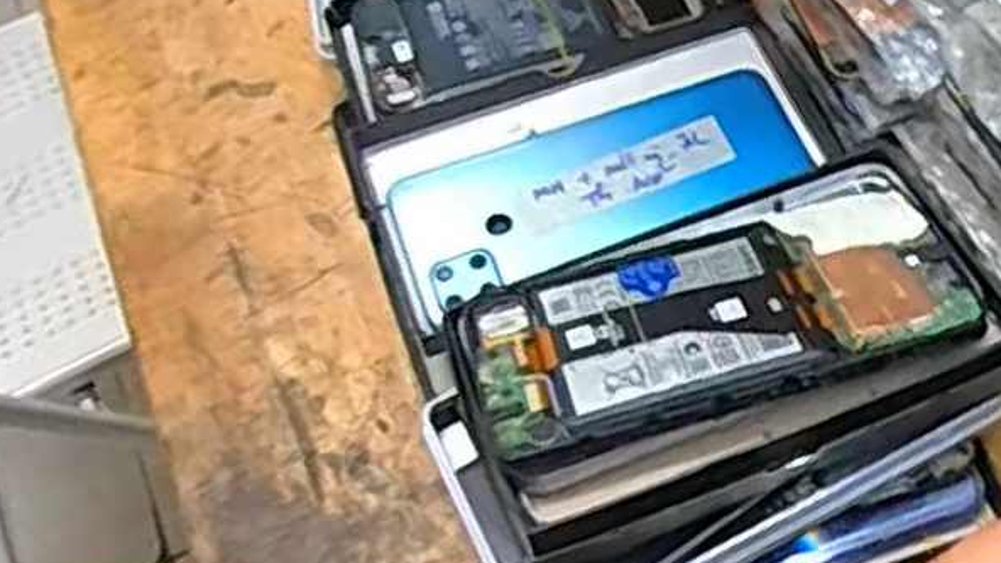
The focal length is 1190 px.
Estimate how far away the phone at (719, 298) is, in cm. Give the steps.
Edges: (461, 394), (949, 239)
True size parallel to the image plane ~ 16.9 cm
Size in pixels = sqrt((949 - 461)**2 + (394 - 239)**2) = 512 px
Distance = focal length * true size / size in pixels = 1190 * 16.9 / 512 = 39.3 cm
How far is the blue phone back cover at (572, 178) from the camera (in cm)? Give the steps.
Edges: (386, 260), (781, 85)
True size parallel to the image plane ~ 17.4 cm
Size in pixels = sqrt((781 - 386)**2 + (260 - 85)**2) = 432 px
Distance = focal length * true size / size in pixels = 1190 * 17.4 / 432 = 47.9 cm
